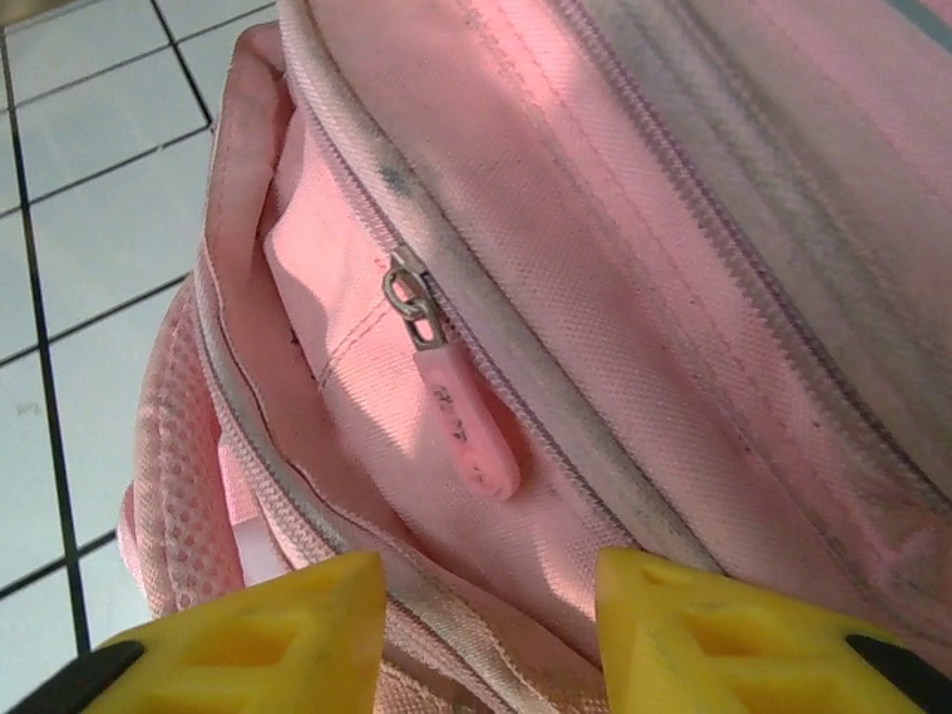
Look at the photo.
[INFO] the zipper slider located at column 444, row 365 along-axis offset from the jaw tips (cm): 2.4
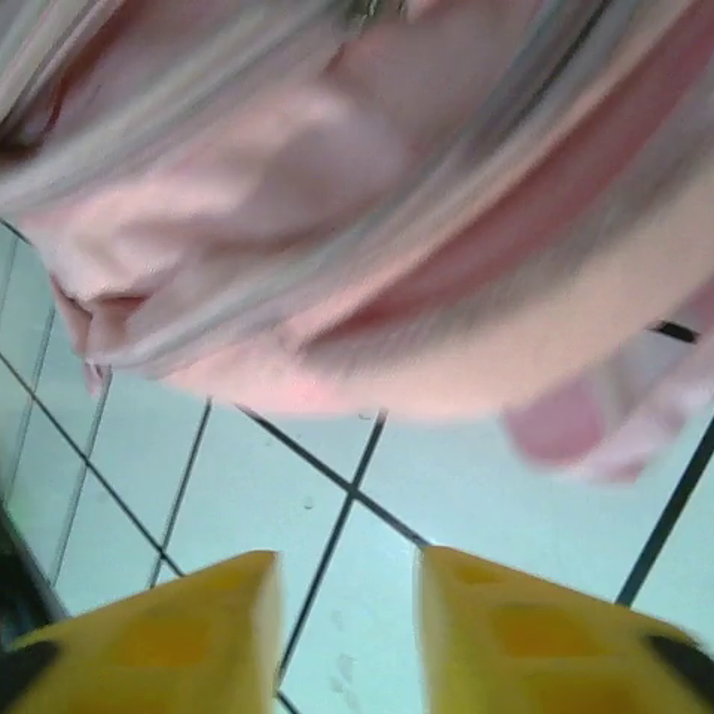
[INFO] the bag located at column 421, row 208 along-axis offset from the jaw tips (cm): 5.5
